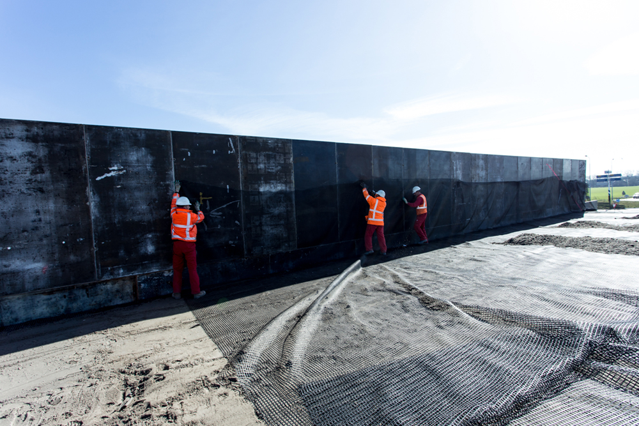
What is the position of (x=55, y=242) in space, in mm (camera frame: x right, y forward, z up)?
(-3825, 4398, -427)

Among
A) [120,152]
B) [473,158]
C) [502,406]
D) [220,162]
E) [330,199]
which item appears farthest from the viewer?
[473,158]

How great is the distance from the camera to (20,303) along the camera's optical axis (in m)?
4.22

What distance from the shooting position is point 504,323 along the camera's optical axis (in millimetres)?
3383

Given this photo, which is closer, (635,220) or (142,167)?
(142,167)

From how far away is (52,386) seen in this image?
2742mm

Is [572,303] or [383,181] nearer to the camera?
[572,303]

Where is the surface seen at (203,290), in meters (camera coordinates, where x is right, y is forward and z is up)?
(-2.01, 5.24, -1.35)

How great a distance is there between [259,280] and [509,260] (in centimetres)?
523

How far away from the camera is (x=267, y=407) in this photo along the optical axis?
230 centimetres

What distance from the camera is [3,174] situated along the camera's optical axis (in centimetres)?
407

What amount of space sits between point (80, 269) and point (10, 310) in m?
0.90

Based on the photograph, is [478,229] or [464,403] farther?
[478,229]

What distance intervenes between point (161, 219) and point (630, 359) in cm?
604

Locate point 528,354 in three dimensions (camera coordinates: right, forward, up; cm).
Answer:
(190, 275, -128)

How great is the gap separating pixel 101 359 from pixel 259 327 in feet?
5.38

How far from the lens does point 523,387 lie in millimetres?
2322

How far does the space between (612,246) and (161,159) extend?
965cm

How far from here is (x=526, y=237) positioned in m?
8.60

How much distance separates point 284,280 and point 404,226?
4.46 meters

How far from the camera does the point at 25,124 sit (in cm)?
420

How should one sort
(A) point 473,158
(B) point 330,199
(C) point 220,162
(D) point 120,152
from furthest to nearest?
1. (A) point 473,158
2. (B) point 330,199
3. (C) point 220,162
4. (D) point 120,152

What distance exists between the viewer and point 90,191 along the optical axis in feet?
15.1
